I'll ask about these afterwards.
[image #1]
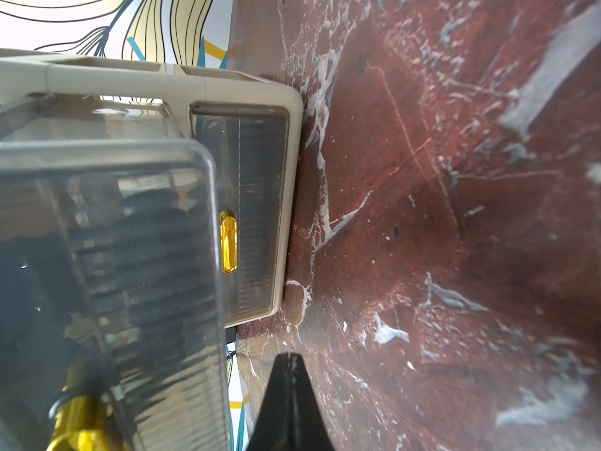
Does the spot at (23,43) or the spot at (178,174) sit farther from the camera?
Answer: spot at (23,43)
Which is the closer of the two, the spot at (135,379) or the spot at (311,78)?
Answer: spot at (135,379)
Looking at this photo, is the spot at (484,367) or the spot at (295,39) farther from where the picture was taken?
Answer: spot at (295,39)
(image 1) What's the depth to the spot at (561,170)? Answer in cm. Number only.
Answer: 6.8
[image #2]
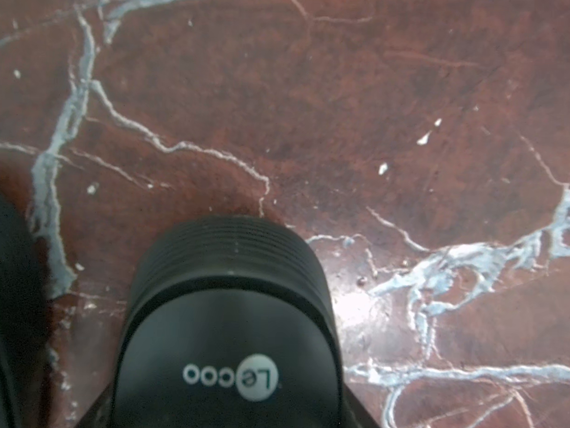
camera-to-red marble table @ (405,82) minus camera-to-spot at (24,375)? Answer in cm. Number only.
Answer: 3.3
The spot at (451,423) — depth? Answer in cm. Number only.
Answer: 12.7
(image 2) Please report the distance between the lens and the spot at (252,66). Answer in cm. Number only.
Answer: 9.2
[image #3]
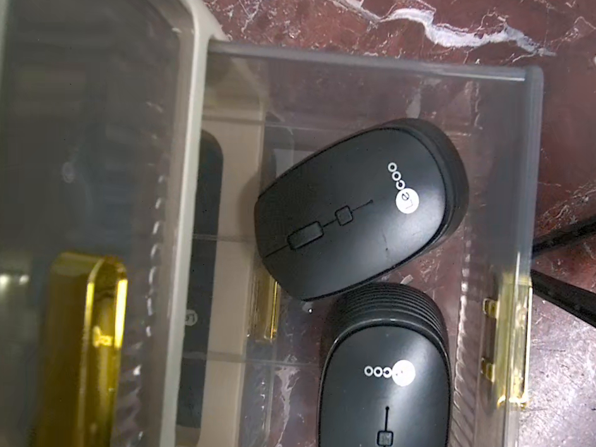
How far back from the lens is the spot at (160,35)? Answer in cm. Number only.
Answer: 13.0
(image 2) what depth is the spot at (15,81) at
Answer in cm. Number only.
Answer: 7.5
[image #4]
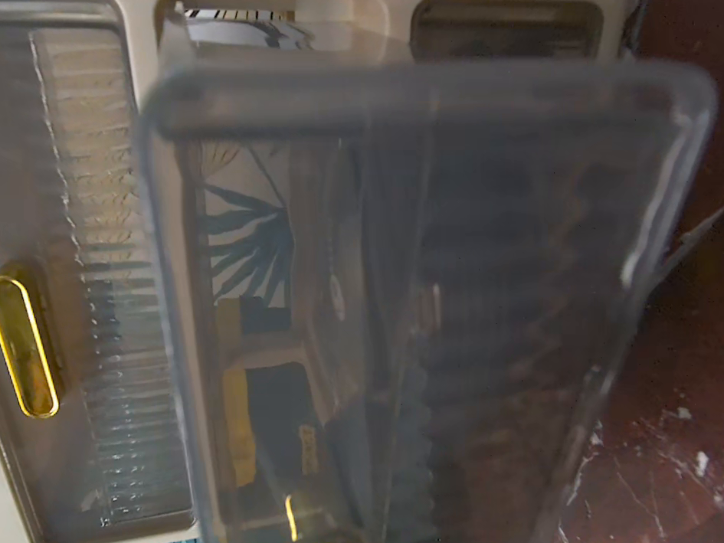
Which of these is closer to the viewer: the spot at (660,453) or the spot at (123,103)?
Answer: spot at (123,103)
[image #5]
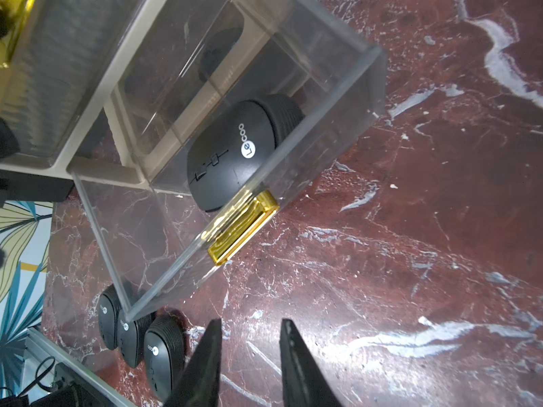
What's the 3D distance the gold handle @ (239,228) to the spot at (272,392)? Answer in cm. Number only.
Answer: 20.9
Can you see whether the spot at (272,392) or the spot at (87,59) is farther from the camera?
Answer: spot at (272,392)
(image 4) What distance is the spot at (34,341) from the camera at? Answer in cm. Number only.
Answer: 15.8
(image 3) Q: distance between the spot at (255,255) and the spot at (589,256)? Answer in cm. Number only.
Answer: 21.8
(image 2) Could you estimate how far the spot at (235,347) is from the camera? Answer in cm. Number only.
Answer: 6.6
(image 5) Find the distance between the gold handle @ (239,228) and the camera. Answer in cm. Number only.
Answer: 11.8
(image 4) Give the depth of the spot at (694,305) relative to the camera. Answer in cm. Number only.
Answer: 17.0
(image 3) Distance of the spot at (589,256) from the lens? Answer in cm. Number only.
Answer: 25.9
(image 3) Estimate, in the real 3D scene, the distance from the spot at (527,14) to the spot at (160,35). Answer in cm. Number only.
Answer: 25.6
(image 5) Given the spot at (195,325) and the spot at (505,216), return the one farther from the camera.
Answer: spot at (195,325)
